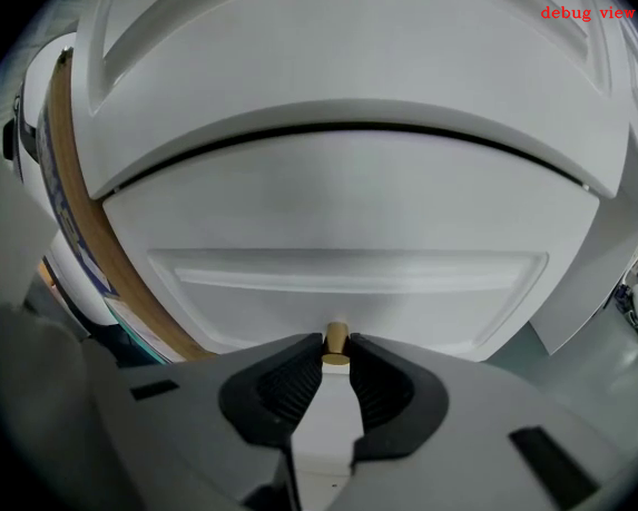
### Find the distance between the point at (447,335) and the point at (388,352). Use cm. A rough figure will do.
7

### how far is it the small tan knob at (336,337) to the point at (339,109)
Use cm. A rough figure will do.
12

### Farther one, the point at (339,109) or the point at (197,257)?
point at (197,257)

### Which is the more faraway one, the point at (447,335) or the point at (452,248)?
point at (447,335)

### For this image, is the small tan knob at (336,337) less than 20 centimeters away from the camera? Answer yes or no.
Yes.

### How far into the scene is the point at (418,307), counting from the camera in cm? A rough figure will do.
9

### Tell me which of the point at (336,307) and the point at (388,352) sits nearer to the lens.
point at (388,352)

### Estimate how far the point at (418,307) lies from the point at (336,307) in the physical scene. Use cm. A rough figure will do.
5

